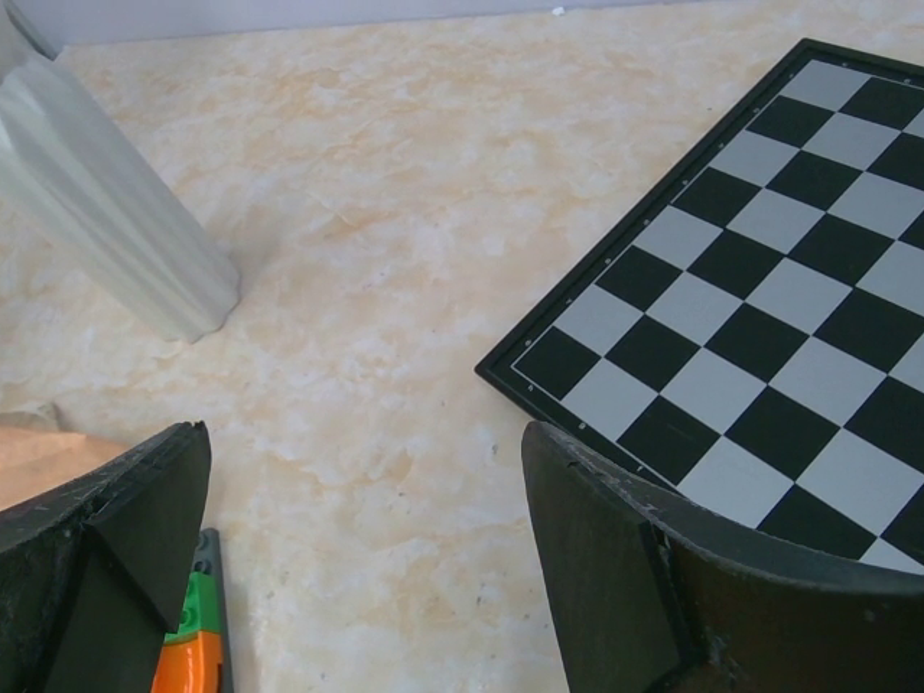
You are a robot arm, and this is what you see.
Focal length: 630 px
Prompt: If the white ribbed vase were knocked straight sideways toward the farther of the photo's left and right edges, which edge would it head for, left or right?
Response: Right.

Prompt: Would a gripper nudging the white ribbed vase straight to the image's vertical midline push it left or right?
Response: Right.

